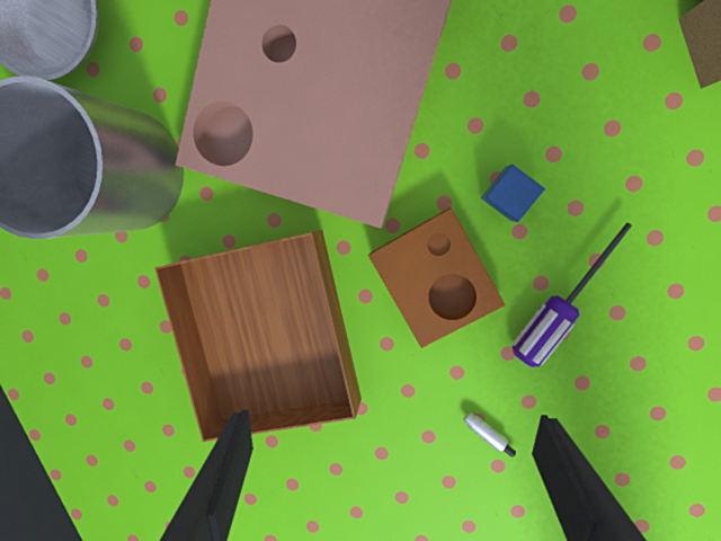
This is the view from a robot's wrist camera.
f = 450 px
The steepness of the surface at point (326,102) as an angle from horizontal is 0°.
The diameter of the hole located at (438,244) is 15 millimetres.
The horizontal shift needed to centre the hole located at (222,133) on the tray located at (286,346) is 143 millimetres.
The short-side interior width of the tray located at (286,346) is 112 millimetres.
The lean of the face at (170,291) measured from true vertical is 0°.
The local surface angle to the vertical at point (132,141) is 0°.
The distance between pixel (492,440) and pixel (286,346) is 164 millimetres.
